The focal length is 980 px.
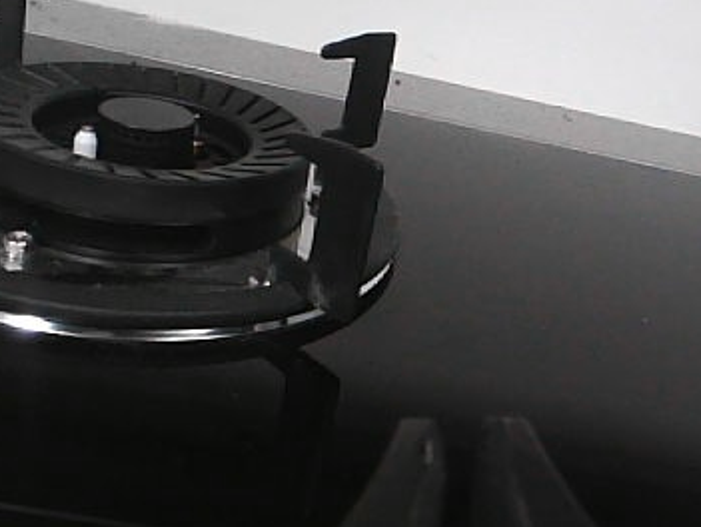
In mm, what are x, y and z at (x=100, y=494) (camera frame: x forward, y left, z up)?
(225, 53, -49)

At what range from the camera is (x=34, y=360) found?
0.870 feet

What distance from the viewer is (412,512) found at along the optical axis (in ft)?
0.30

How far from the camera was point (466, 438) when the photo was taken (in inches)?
10.35

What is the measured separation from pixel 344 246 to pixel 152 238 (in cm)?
6.0

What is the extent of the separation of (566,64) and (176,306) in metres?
0.37

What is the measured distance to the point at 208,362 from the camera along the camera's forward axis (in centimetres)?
27.6

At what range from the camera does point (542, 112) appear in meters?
0.57

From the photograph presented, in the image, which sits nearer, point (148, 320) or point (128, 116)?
point (148, 320)

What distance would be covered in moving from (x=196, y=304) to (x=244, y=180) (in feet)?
0.14

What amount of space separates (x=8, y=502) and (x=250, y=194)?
11.8 cm

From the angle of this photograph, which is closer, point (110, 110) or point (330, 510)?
point (330, 510)

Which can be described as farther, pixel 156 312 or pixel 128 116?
pixel 128 116

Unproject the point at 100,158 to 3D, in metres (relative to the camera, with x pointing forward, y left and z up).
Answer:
(0.321, 0.078, 0.033)

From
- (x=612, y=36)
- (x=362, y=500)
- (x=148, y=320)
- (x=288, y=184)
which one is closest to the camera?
(x=362, y=500)

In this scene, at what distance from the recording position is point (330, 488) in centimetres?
23.8

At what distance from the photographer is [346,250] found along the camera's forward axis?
277mm

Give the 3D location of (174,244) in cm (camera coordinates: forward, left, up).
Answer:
(30.1, 5.2, 0.6)

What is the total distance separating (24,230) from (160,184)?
0.04 meters

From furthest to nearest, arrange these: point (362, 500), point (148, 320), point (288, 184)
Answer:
1. point (288, 184)
2. point (148, 320)
3. point (362, 500)

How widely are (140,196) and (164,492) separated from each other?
0.306 ft

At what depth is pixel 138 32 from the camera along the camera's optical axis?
0.55 meters

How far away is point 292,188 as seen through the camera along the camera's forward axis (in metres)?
0.32
